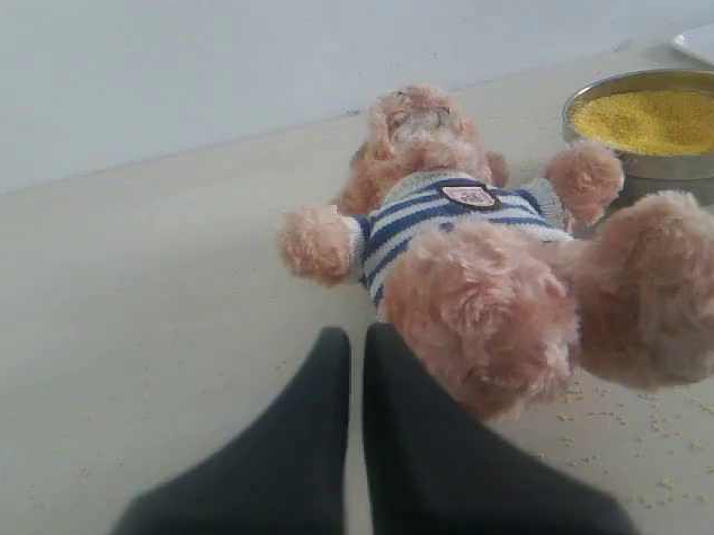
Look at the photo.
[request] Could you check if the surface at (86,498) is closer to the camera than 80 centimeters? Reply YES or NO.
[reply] YES
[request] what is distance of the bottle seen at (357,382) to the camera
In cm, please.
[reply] not found
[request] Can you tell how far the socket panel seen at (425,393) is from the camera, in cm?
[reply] no socket panel in view
